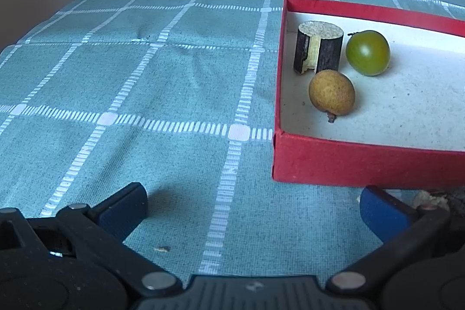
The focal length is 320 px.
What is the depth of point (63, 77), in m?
0.238
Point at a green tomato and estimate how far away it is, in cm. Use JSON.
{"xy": [367, 53], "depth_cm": 22.0}
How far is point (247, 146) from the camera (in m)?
0.183
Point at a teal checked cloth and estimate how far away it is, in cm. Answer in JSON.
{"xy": [133, 77], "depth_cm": 23.7}
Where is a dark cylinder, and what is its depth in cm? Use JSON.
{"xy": [318, 47], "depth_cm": 21.4}
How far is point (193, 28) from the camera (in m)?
0.303
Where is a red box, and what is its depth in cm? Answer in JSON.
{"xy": [416, 166], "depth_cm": 13.8}
